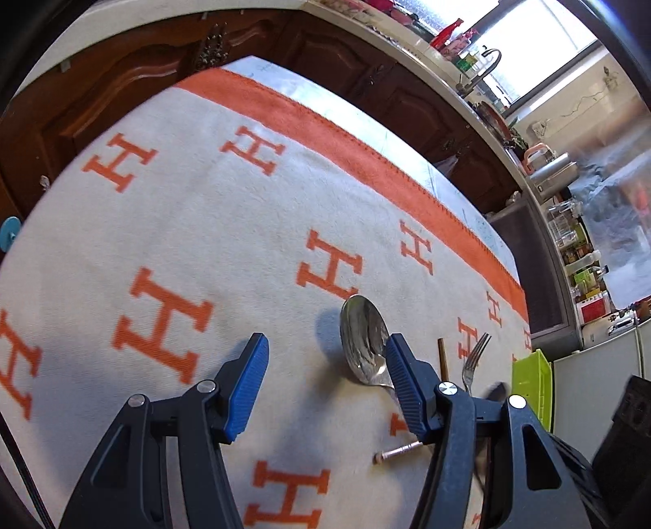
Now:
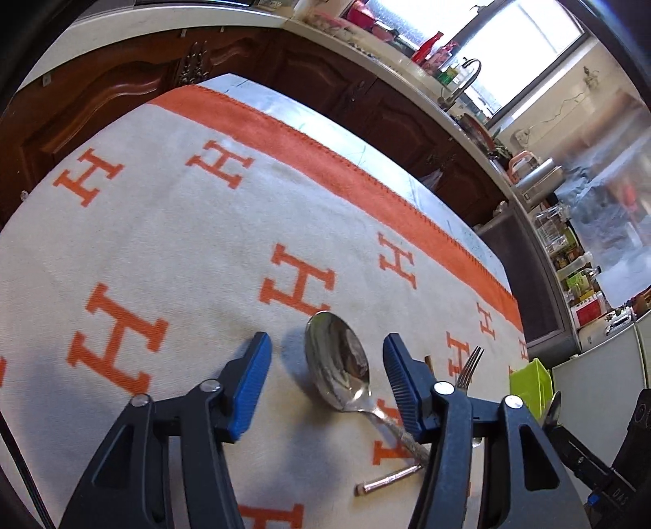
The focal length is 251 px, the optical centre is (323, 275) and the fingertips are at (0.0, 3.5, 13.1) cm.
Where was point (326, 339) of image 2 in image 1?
[358, 319]
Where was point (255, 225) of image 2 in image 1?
[290, 212]
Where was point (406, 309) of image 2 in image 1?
[424, 294]
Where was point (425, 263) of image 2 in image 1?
[441, 251]
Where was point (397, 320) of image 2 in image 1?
[415, 304]
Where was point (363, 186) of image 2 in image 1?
[386, 175]
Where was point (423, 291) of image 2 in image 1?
[439, 278]
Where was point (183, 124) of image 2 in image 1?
[214, 109]
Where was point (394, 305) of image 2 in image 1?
[413, 290]
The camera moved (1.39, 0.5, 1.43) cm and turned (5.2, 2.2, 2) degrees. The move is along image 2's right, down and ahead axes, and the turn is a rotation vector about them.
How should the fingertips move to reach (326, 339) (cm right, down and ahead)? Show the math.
Match in image 1: (358, 319)
Lens distortion: small
Corrected for the turn = (358, 319) rotated by (-5.2, -2.2, -2) degrees = (351, 342)
Disparity in x = 351 - 326 = 25 px
Pixels from centre = 351 - 323 = 28 px
Depth = (focal length * move right - pixels from centre * move ahead) / disparity = (251 * 1.39 - 28 * 1.43) / 25 = (348.89 - 40.04) / 25 = 308.85 / 25 = 12.4 cm
Right of the camera = (x - centre x) * depth / focal length = (326 - 323) * 12.4 / 251 = 0.1 cm
Down from the camera = (y - centre y) * depth / focal length = (339 - 275) * 12.4 / 251 = 3.2 cm
From the fingertips = (right, down, depth) - fingertips = (0.1, 3.2, 12.4) - (0.0, 3.5, 13.1) = (0.1, -0.3, -0.7) cm
Between the fingers? yes
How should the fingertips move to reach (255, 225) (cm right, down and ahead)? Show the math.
Match in image 1: (290, 212)
Lens distortion: too large to triangulate
Depth by eye: about 15.8 cm
Right of the camera: about -4.5 cm
Down from the camera: about -3.3 cm
From the fingertips = (right, down, depth) - fingertips = (-4.5, -3.3, 15.8) - (0.0, 3.5, 13.1) = (-4.5, -6.8, 2.7) cm
Between the fingers? no
